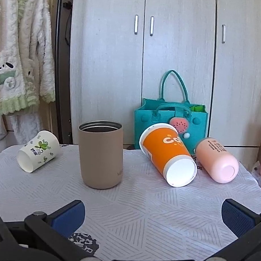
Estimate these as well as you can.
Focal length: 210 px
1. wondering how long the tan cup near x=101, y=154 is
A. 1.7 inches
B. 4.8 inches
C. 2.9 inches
B.
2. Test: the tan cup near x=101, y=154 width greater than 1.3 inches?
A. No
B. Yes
B.
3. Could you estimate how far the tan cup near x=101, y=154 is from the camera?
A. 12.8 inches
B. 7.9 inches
A.
